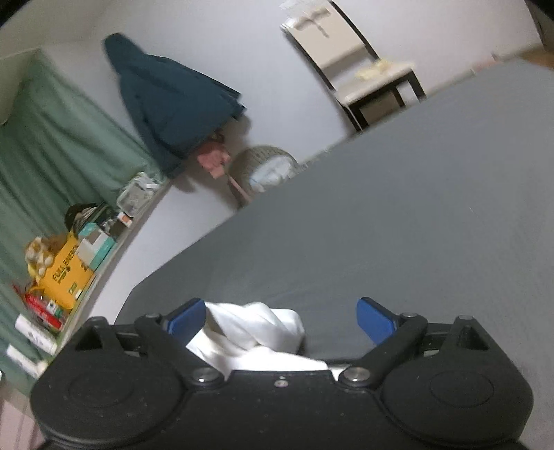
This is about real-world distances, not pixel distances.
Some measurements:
How far is pixel (x=96, y=141) away from pixel (x=164, y=108)?
Answer:
450 mm.
What depth does the camera see pixel (x=164, y=108) at?
Answer:
1116 mm.
Estimate the camera's range to pixel (x=255, y=107).
Answer:
1466 mm.
What's the depth to pixel (x=171, y=235)?
Answer:
1264 mm.
Quick one: depth of pixel (x=163, y=38)?
Answer:
1116 mm.
is the camera less than 2000 mm away from pixel (x=329, y=26)
Answer:
Yes.
